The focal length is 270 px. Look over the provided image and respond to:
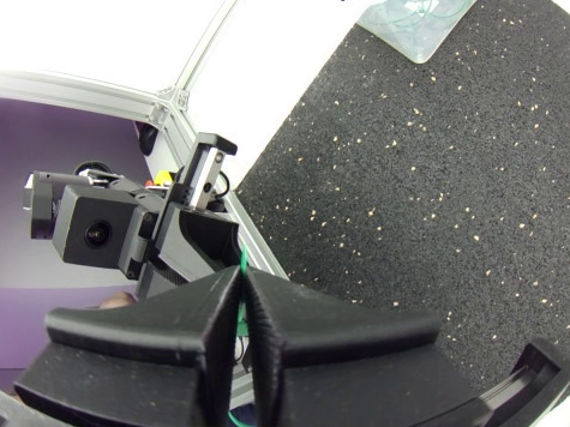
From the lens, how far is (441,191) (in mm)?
274

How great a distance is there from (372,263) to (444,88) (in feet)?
0.766

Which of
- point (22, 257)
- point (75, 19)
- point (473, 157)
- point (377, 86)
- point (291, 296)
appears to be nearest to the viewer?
point (291, 296)

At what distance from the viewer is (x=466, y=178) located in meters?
0.255

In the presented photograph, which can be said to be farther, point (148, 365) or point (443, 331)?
point (443, 331)

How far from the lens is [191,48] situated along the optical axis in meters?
0.579

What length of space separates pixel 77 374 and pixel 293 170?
39.3 cm

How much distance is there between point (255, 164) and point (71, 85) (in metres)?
0.481

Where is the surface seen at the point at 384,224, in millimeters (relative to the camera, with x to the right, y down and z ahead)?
(122, 15, 318)

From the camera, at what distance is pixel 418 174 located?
292 millimetres

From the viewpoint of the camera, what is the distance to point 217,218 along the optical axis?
0.159 meters

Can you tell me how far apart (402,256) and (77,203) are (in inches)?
12.51

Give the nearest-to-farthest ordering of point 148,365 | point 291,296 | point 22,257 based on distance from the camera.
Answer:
point 148,365 → point 291,296 → point 22,257

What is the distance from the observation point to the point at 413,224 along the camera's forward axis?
11.61 inches

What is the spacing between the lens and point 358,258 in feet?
1.110

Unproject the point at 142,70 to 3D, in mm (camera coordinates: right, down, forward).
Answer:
(-349, -363, 548)

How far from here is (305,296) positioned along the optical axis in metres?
0.068

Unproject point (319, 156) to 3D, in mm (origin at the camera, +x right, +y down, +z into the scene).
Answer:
(50, -80, 378)

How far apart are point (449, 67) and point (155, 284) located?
14.64 inches

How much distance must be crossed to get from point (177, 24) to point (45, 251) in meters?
1.209

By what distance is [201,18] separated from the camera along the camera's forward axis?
526 mm

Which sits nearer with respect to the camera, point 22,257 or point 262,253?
point 262,253
